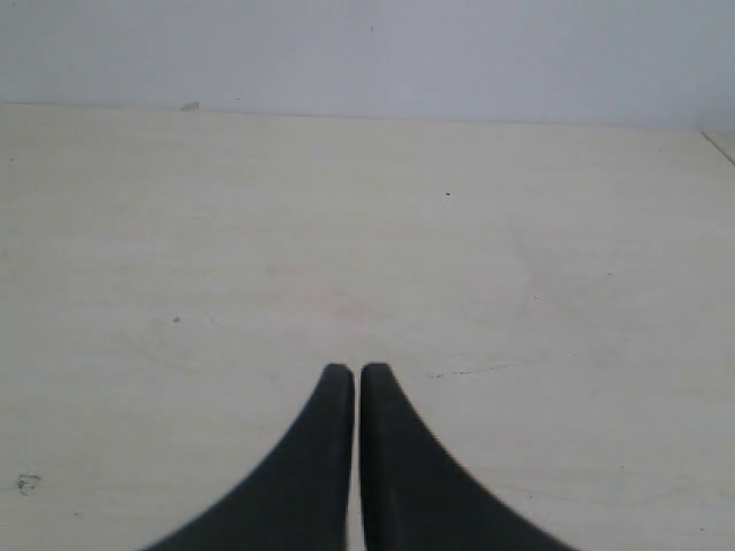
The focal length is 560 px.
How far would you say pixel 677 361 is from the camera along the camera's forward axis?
35.4 centimetres

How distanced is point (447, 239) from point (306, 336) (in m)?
0.155

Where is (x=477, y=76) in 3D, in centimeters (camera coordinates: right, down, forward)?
(12.2, -19.2, 62.2)

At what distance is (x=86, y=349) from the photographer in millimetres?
345

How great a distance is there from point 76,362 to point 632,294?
368mm

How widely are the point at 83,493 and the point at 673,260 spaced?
42.3 centimetres

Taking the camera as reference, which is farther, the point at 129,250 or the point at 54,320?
the point at 129,250

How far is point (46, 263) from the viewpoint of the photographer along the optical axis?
0.409 meters

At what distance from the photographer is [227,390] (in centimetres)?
32.2

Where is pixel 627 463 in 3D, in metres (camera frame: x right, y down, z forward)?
(0.135, 0.109, 0.294)

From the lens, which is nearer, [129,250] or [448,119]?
[129,250]

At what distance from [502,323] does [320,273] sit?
132 millimetres

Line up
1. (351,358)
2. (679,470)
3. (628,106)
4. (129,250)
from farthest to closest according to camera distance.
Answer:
(628,106), (129,250), (351,358), (679,470)

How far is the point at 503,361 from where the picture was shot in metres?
0.348

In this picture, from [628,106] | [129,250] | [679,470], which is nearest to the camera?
[679,470]

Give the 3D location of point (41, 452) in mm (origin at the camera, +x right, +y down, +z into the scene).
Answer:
(-162, 101, 287)

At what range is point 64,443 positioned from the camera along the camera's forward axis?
291mm

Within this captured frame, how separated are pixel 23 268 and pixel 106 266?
0.055 m

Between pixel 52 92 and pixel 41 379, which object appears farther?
pixel 52 92

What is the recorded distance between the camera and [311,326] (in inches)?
14.44

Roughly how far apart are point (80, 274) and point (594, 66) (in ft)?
1.761

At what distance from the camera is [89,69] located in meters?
0.641

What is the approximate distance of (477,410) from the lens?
1.039ft
